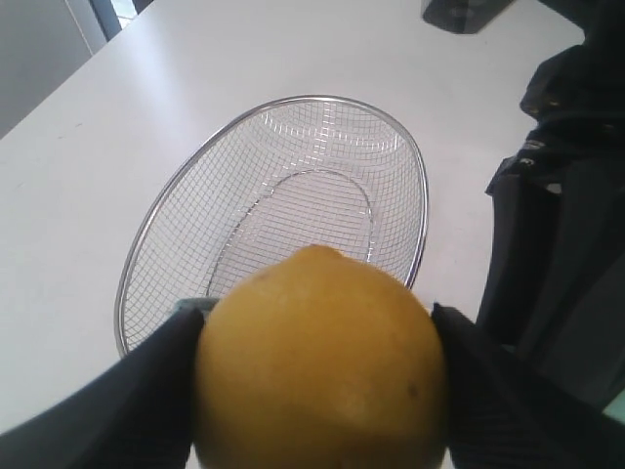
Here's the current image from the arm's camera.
Q1. In this picture, how far from the camera is the lemon at 322,362?
A1. 8.8 centimetres

Q2. Estimate the distance from the camera to the spot at 112,181.
A2. 50.5 centimetres

Q3. Of the spot at 512,96 and the spot at 180,424, which lies nearer to the camera?
A3. the spot at 180,424

Q4. Give me the range from the camera to the spot at 300,122.
A4. 45.7 centimetres

